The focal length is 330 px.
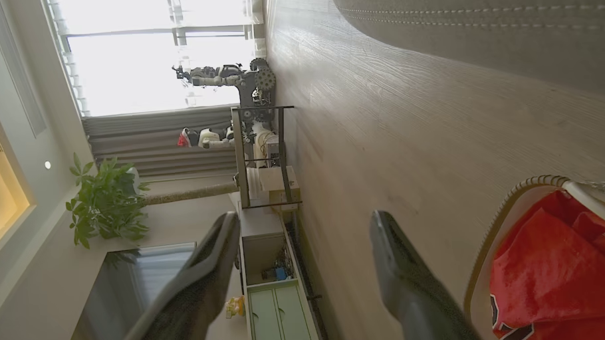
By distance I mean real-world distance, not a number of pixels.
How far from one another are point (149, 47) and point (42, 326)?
9.085 ft

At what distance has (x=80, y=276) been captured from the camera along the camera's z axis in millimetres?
2889

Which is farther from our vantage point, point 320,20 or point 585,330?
point 320,20

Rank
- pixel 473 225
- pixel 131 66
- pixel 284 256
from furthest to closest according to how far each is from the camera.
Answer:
1. pixel 131 66
2. pixel 284 256
3. pixel 473 225

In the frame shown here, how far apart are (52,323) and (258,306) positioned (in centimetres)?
179.0

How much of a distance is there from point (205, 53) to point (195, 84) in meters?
0.61

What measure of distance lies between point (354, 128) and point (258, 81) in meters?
2.25

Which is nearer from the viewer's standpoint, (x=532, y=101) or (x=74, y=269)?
(x=532, y=101)

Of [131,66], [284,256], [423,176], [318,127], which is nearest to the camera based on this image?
[423,176]

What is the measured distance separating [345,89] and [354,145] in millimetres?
232

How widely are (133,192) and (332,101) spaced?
9.808 ft

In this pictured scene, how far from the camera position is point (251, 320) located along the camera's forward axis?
185.3 cm

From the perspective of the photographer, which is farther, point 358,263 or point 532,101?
point 358,263

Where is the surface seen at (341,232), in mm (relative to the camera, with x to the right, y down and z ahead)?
(192, 309, 1644)

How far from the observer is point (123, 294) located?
273.7cm

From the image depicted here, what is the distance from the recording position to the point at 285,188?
253.0 centimetres

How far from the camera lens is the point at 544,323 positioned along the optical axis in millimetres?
364

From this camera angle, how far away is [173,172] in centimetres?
401.5

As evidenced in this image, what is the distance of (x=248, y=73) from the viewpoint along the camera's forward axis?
3.34m

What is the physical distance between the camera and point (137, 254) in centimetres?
309.3

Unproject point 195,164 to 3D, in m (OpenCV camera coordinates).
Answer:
(-1.287, -0.064, 4.010)

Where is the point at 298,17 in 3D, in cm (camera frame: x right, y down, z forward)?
(-2.6, -93.2, 202.3)

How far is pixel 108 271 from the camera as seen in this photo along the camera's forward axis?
2.95m
